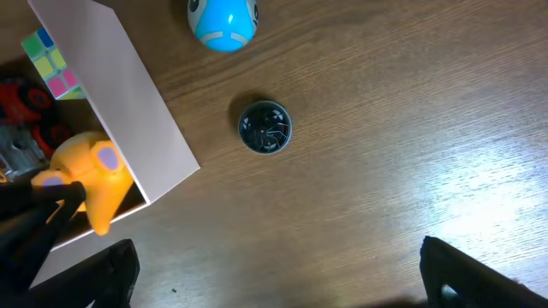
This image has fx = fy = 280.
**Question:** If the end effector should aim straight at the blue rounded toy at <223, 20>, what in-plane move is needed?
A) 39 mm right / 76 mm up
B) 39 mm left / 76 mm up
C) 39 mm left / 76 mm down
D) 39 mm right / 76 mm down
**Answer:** B

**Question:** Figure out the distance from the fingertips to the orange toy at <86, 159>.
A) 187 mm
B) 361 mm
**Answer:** A

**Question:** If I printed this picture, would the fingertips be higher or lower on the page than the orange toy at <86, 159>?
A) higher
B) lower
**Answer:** B

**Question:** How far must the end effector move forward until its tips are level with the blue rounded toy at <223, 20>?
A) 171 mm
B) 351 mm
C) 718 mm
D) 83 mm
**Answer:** A

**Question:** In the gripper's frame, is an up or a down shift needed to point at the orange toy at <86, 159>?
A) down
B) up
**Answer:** A

